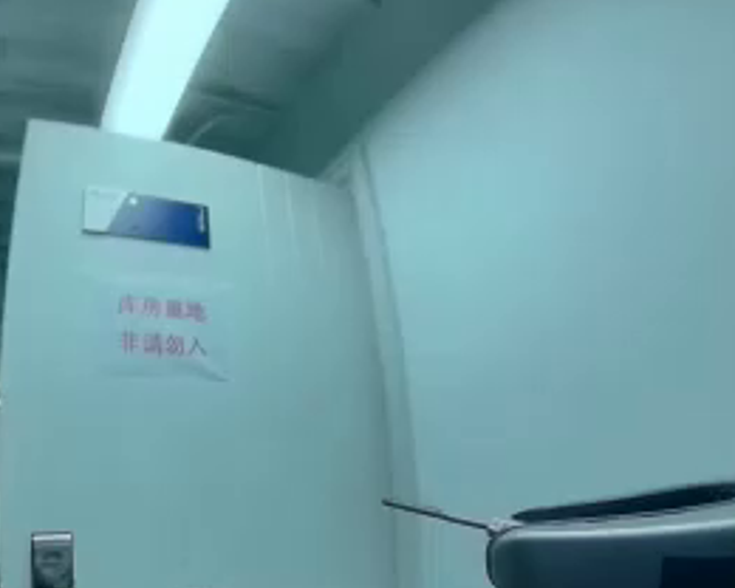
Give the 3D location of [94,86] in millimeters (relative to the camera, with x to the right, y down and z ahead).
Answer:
(-862, -778, 1254)

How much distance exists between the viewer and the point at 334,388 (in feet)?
3.193

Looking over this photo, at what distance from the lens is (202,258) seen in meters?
0.864

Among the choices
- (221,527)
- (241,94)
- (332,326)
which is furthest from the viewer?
(241,94)

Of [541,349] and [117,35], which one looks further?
[117,35]

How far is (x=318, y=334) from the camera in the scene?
996 mm

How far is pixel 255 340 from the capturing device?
878 millimetres

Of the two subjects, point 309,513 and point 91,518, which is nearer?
point 91,518

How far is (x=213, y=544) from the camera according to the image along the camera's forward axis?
656mm

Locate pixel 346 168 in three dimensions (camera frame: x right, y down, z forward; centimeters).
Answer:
(-5.1, -36.4, 129.0)

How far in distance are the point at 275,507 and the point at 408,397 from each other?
41.0 centimetres

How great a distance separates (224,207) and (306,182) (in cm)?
28.2

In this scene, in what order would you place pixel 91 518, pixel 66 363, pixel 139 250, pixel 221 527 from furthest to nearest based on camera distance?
pixel 139 250
pixel 221 527
pixel 66 363
pixel 91 518

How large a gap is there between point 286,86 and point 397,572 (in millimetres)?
1571

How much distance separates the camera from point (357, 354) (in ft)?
3.467

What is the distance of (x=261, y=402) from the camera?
0.834 meters

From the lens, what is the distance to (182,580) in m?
0.592

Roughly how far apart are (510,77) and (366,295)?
60.8cm

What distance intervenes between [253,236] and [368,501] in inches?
26.30

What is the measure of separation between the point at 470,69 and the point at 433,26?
0.666 ft

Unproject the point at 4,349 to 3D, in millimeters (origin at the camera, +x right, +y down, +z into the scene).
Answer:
(-590, 68, 532)

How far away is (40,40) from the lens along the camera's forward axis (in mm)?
1022

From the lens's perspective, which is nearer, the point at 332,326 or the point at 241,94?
the point at 332,326
